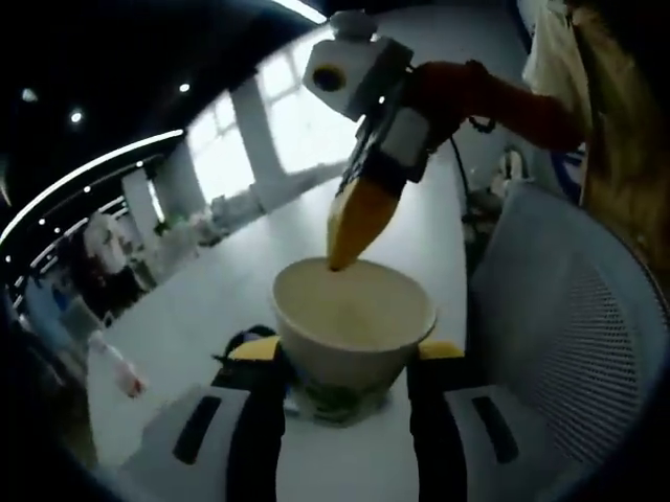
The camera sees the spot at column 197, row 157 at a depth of three hundred forty centimetres.
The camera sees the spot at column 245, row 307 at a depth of forty-six centimetres.
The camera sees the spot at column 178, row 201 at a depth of four hundred twenty-five centimetres.
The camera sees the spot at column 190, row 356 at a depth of thirty-three centimetres.
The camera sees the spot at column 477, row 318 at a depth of twenty-seven centimetres.
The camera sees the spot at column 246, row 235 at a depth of one hundred six centimetres.
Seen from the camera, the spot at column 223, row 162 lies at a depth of three hundred twenty centimetres.
